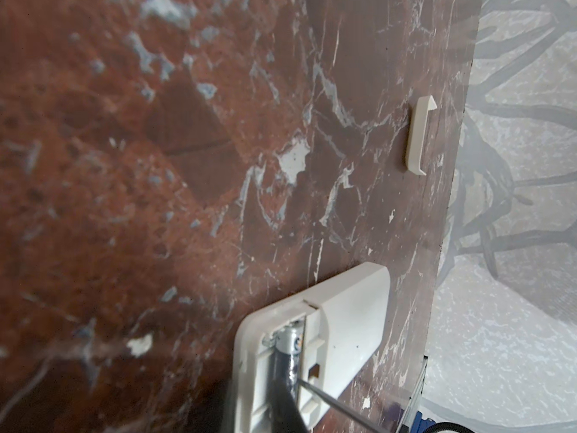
Query: How much distance separates the camera from point x=486, y=69? (Unit: cm) Just the number.
Result: 60.3
Query: Now find how far point x=272, y=25 is from point x=207, y=400. (Unit: cm) Just the number.
Result: 11.1
Query: How far away does point x=572, y=237 sit from the point where this was shot? (Unit: cm) Just the number.
Result: 55.4
Query: What's the depth of point x=114, y=233 in this frame? (Unit: cm) Just the number.
Result: 5.6
Query: Estimate the true distance between point x=355, y=232 and point x=242, y=23. (Unit: cm) Just the number.
Result: 12.6
Query: Find the distance between point x=355, y=232 and the camera. (Unit: cm) Just the number.
Result: 17.9
Query: Compute the depth of point x=242, y=23 in camera coordinates. (Unit: cm) Just the number.
Result: 8.1
